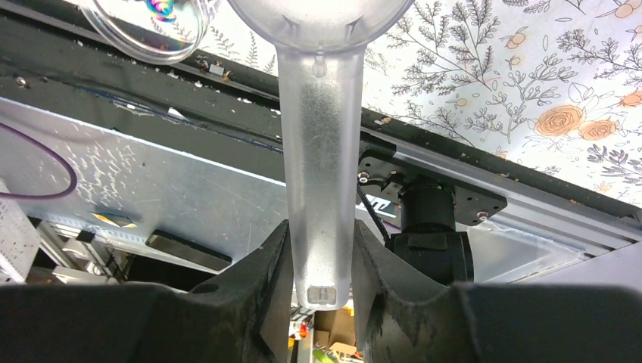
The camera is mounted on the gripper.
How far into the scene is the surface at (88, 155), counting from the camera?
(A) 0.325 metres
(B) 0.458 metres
B
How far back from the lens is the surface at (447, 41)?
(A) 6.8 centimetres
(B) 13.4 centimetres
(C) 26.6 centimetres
C
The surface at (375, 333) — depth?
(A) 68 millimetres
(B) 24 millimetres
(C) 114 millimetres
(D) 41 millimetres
A
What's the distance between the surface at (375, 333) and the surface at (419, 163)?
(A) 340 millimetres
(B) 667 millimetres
A
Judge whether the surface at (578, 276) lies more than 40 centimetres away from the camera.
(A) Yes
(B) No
A
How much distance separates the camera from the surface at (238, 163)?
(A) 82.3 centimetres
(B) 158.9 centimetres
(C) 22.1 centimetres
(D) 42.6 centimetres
D
